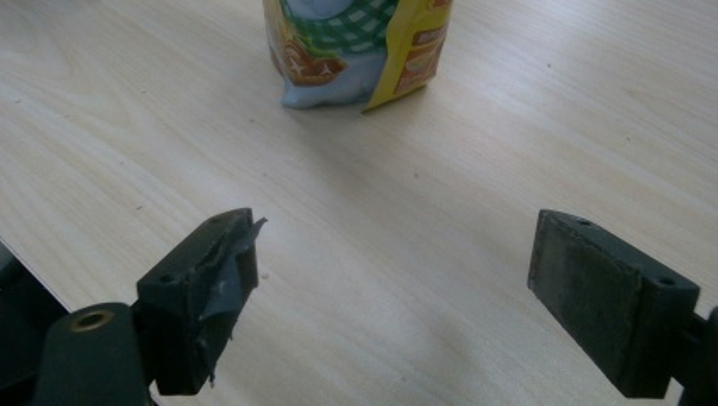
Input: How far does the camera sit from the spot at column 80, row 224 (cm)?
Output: about 13.6 cm
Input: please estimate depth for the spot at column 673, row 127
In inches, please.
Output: about 7.0 in
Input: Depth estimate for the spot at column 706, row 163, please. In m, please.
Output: about 0.167 m
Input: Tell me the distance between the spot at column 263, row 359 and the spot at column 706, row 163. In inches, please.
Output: about 8.2 in
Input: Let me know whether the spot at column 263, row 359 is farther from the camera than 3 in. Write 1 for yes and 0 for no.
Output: 1
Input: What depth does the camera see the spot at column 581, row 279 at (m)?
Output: about 0.077 m
